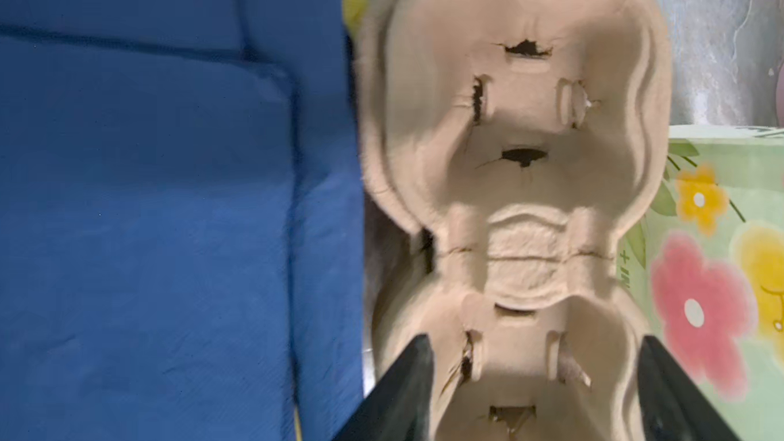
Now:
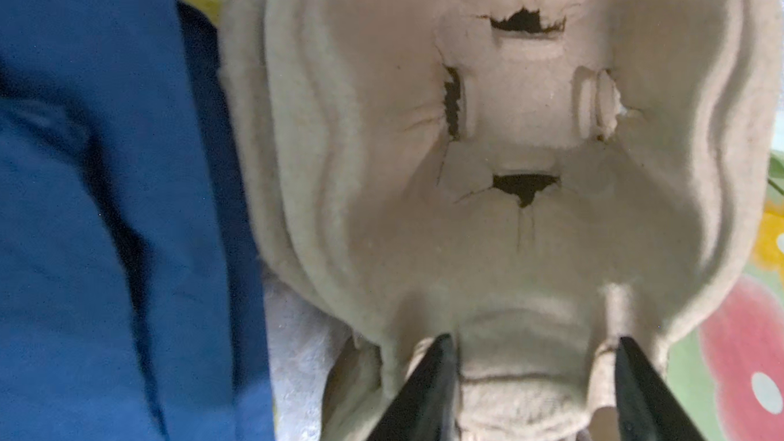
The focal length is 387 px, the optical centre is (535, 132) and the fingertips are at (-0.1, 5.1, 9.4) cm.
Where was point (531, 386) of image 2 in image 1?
[531, 263]
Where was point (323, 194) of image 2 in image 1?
[411, 136]
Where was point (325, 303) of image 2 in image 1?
[404, 209]
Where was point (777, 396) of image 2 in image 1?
[700, 312]
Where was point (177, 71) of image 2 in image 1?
[339, 58]
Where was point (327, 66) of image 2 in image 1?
[422, 60]
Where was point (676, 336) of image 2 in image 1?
[621, 231]
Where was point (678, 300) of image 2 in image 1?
[621, 208]
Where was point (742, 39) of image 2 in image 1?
[650, 52]
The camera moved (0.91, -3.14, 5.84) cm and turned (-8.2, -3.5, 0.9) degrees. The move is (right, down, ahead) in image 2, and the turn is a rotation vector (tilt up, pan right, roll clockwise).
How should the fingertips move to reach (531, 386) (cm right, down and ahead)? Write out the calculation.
Match in image 1: (531, 263)
Lens distortion: small
Without the rotation = (531, 263) rotated by (8.2, 3.5, -0.9) degrees = (556, 204)
Parallax in y = 204 - 386 = -182 px
Pixels from centre = 204 - 132 = 72 px
Depth = (focal length × move down - pixels from centre × move ahead) / parallax = (387 × (-3.14) - 72 × 5.84) / (-182) = (-1215.18 - 420.48) / (-182) = -1635.66 / (-182) = 9.0 cm
Right of the camera ≈ -0.1 cm
Down from the camera ≈ 5.5 cm
From the fingertips = (right, down, depth) - fingertips = (-0.1, 5.5, 9.0) - (-0.1, 5.1, 9.4) = (0.0, 0.4, -0.4) cm
Between the fingers? yes
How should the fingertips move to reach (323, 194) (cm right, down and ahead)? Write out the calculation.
Match in image 1: (411, 136)
Lens distortion: small
Without the rotation = (411, 136) rotated by (8.2, 3.5, -0.9) degrees = (435, 82)
Parallax in x = 435 - 323 = 112 px
Pixels from centre = 435 - 535 = -100 px
Depth = (focal length × move right - pixels from centre × move ahead) / parallax = (387 × 0.91 - (-100) × 5.84) / 112 = (352.17 - (-584)) / 112 = 936.17 / 112 = 8.4 cm
Right of the camera = (x - centre x) × depth / focal length = (323 - 535) × 8.4 / 387 = -4.6 cm
Down from the camera = (y - centre y) × depth / focal length = (194 - 132) × 8.4 / 387 = 1.3 cm
From the fingertips = (right, down, depth) - fingertips = (-4.6, 1.3, 8.4) - (-0.1, 5.1, 9.4) = (-4.5, -3.8, -1.0) cm
Between the fingers? no
